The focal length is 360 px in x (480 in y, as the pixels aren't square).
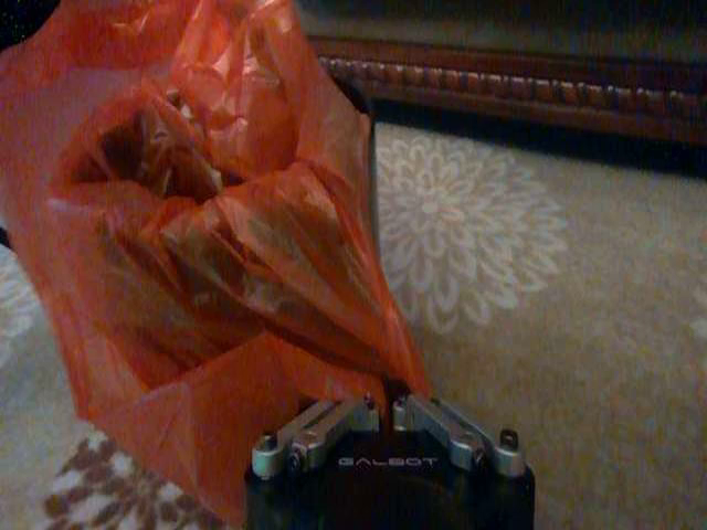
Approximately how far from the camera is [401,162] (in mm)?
762

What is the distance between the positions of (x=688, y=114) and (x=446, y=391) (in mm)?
489

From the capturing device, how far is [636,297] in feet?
1.570

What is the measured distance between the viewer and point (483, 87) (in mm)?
659

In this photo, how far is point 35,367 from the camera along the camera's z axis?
0.496 m

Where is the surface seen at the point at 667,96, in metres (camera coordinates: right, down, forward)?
(0.464, -0.197, 0.535)

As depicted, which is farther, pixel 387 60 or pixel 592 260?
pixel 387 60

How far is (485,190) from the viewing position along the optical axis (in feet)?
2.197

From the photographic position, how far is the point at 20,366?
500 millimetres

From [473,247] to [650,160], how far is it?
391 mm

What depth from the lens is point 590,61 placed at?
571 mm

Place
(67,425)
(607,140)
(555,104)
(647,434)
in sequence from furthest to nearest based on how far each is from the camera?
(607,140) > (555,104) > (67,425) > (647,434)

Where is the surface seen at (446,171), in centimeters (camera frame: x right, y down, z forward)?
(18.0, -15.1, 72.4)

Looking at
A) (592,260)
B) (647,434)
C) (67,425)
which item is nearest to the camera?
(647,434)

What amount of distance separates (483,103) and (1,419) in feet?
2.648

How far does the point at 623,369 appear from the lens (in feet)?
1.369

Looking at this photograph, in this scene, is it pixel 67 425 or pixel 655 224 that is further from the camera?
pixel 655 224

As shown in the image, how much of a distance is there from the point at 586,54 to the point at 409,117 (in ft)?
1.300

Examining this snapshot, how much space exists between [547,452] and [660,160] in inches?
21.74

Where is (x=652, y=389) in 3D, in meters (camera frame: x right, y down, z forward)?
(0.329, 0.098, 0.398)

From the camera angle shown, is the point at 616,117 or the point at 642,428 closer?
the point at 642,428

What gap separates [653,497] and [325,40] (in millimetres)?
777

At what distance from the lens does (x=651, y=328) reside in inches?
17.58
